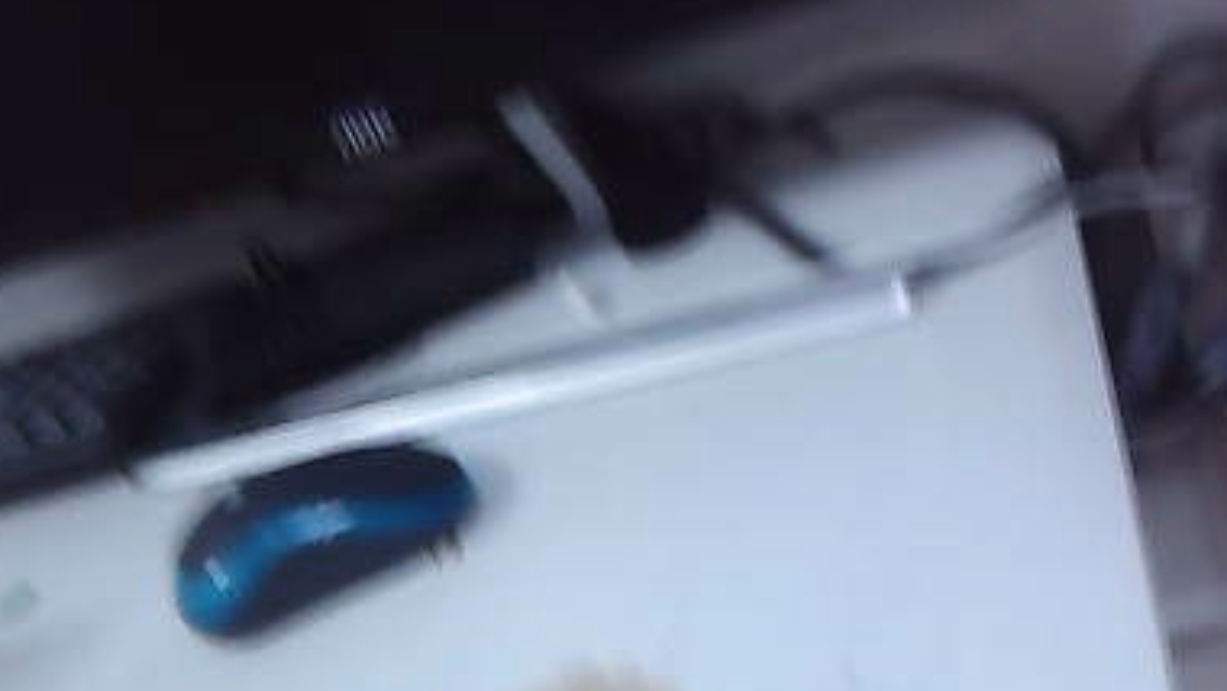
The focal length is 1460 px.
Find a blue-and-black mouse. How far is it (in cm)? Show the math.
Position in the image: (305, 531)
Edge pixels: (178, 591), (453, 462)
Apparent size = √((453 - 178)² + (591 - 462)²) = 304 px
Actual size ≈ 9.1 cm
Distance from the camera = focal length × actual size / apparent size = 1460 × 9.1 / 304 = 43.7 cm
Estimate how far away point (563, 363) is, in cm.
50.5
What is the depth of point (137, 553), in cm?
52.9
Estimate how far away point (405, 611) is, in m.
0.424
